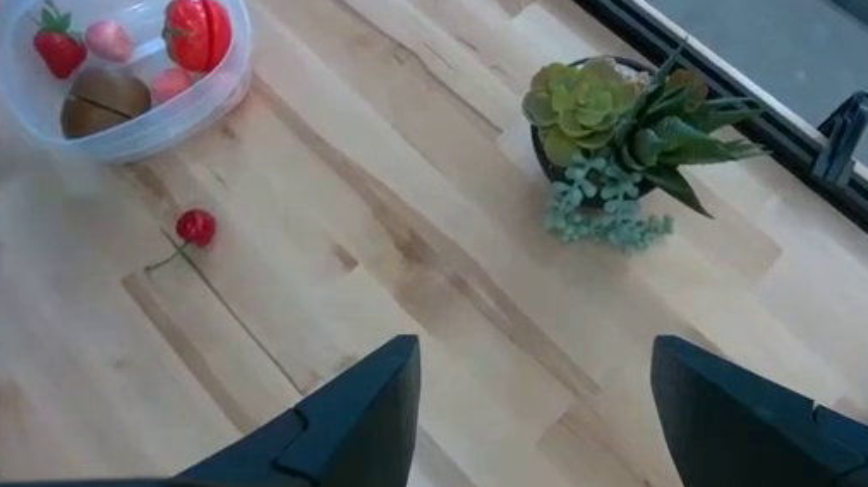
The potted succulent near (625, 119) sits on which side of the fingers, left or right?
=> Right, judging by the image.
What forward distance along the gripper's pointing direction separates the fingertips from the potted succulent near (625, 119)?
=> About 246mm along the axis.
